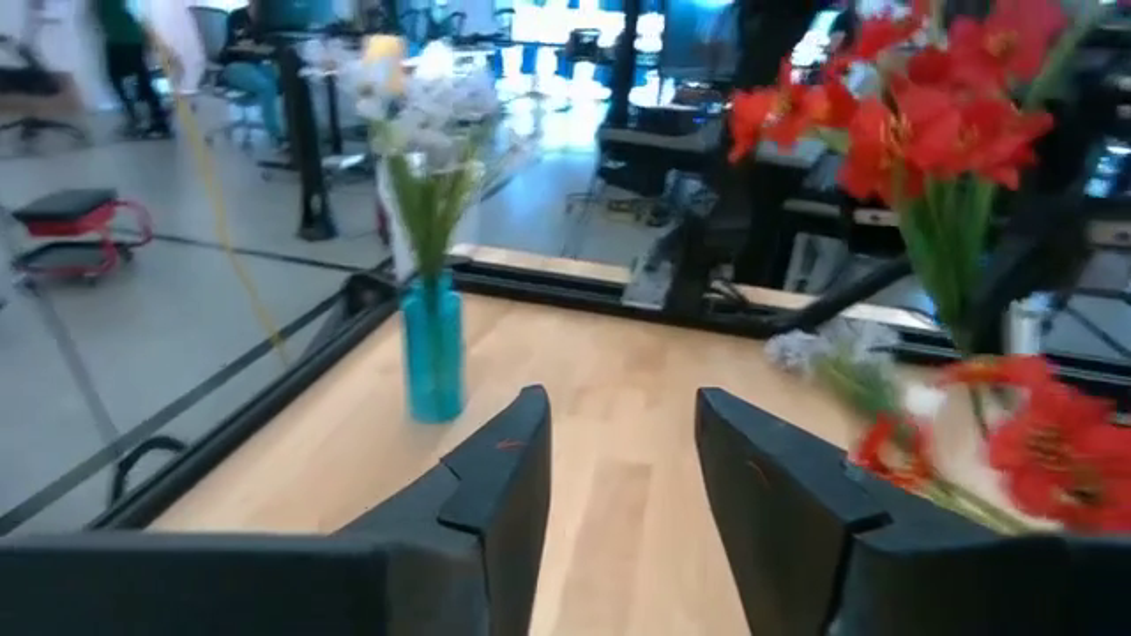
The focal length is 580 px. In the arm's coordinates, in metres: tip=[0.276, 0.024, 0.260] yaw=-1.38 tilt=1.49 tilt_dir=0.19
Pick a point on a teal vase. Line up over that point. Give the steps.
Teal vase: pixel (430, 345)
Going straight down, the gripper lands: below the image
Error right in the image ≈ -0.125 m
Error up in the image ≈ 0.370 m
Image right, in the arm's axes = (cos(yaw), sin(yaw)) = (cos(-1.38), sin(-1.38)) = (0.190, -0.982)
Image up, in the arm's axes = (-sin(yaw), cos(yaw)) = (0.982, 0.190)
Move = error right × image right + error up × image up = -0.125 × (0.190, -0.982) + 0.370 × (0.982, 0.190) = (0.340, 0.193) m
Goal = tip + move = (0.276, 0.024) + (0.340, 0.193) = (0.616, 0.217) m
Length of the move = √(0.340² + 0.193²) = 0.391 m
Already lined up (within 0.02 m)? 0.391 ≥ 0.02, so no
